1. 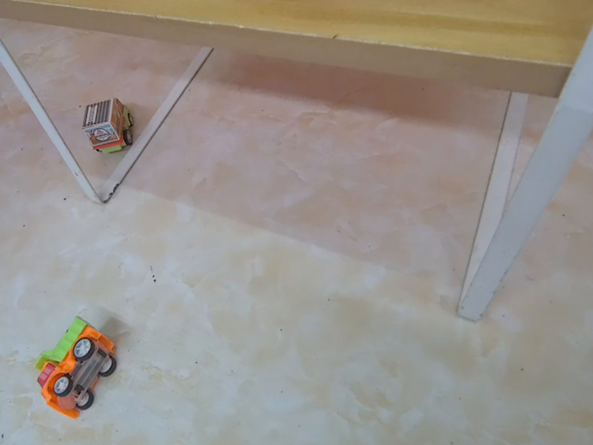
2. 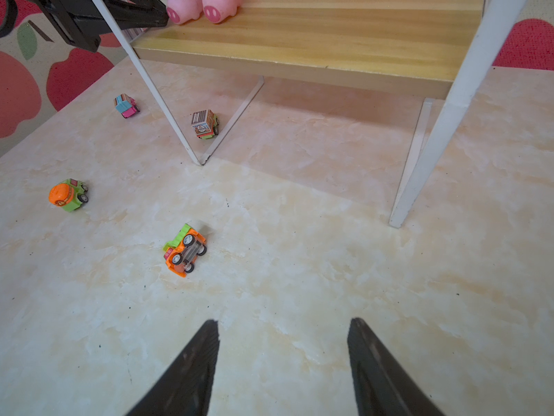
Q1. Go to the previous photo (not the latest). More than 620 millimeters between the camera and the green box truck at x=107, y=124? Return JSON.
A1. {"estimate": false}

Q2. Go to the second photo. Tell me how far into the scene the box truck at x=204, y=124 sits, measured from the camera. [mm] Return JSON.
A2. {"estimate_mm": 354}

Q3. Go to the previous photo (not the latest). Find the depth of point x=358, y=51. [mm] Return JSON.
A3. {"estimate_mm": 159}

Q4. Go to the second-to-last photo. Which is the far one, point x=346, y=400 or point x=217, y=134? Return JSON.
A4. {"estimate": "point x=217, y=134"}

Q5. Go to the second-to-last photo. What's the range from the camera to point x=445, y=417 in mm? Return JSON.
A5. {"estimate_mm": 241}

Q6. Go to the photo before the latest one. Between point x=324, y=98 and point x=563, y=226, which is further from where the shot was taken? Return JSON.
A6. {"estimate": "point x=324, y=98"}

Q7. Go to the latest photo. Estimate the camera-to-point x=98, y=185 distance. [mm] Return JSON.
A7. {"estimate_mm": 382}

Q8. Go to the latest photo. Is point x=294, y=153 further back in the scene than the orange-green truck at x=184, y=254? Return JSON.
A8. {"estimate": true}

